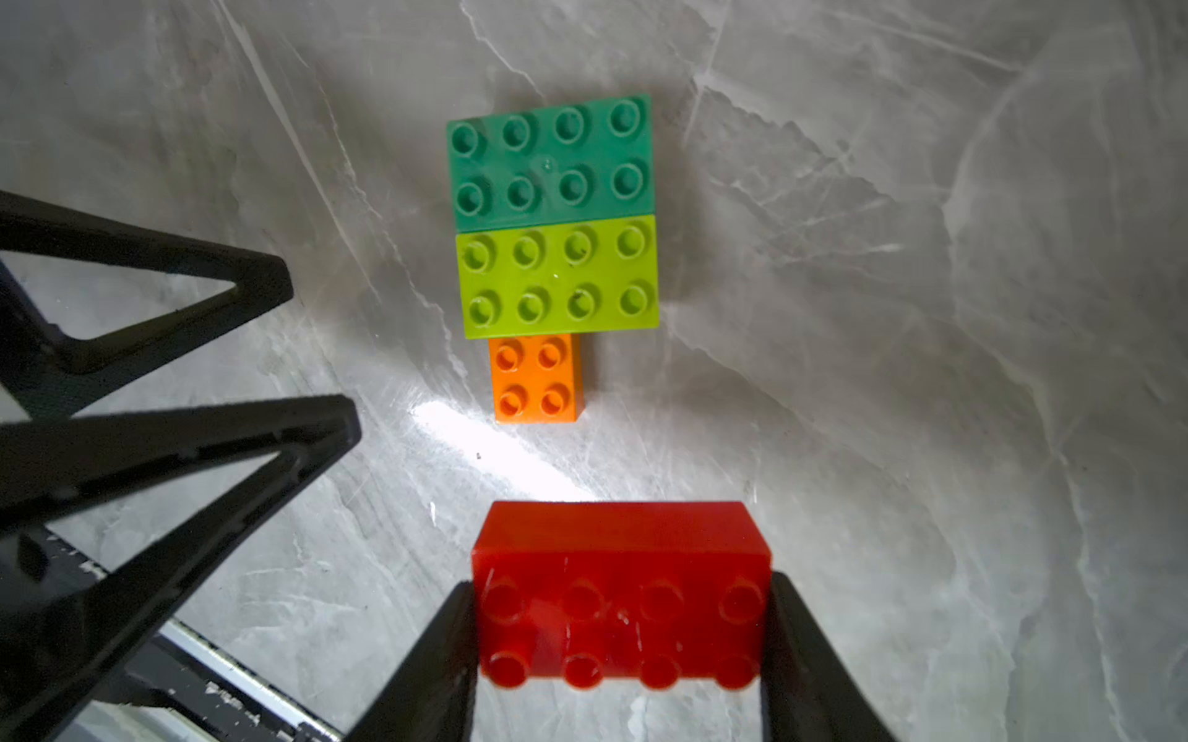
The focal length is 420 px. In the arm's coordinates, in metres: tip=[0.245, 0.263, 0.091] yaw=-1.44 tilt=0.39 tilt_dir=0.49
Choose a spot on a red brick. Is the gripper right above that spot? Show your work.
Red brick: at (619, 592)
Spot straight below the gripper: (593, 607)
Gap right in the image ≈ 0.006 m
Gap up in the image ≈ 0.008 m
Image right, in the arm's axes = (cos(yaw), sin(yaw)) = (cos(-1.44), sin(-1.44)) = (0.130, -0.991)
Image up, in the arm's axes = (-sin(yaw), cos(yaw)) = (0.991, 0.130)
Move = gap right · image right + gap up · image up = 0.006 · (0.130, -0.991) + 0.008 · (0.991, 0.130) = (0.009, -0.005) m
Goal = tip + move = (0.245, 0.263) + (0.009, -0.005) = (0.254, 0.258) m
Distance to move = √(0.009² + (-0.005)²) = 0.010 m
Lined up (within 0.02 m)? 0.010 < 0.02, so yes
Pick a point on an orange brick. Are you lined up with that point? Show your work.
Orange brick: at (538, 378)
Spot straight below the gripper: (593, 607)
Gap right in the image ≈ -0.030 m
Gap up in the image ≈ 0.041 m
Image right, in the arm's axes = (cos(yaw), sin(yaw)) = (cos(-1.44), sin(-1.44)) = (0.130, -0.991)
Image up, in the arm's axes = (-sin(yaw), cos(yaw)) = (0.991, 0.130)
Move = gap right · image right + gap up · image up = -0.030 · (0.130, -0.991) + 0.041 · (0.991, 0.130) = (0.037, 0.035) m
Goal = tip + move = (0.245, 0.263) + (0.037, 0.035) = (0.282, 0.298) m
Distance to move = √(0.037² + 0.035²) = 0.051 m
Lined up (within 0.02 m)? 0.051 ≥ 0.02, so no
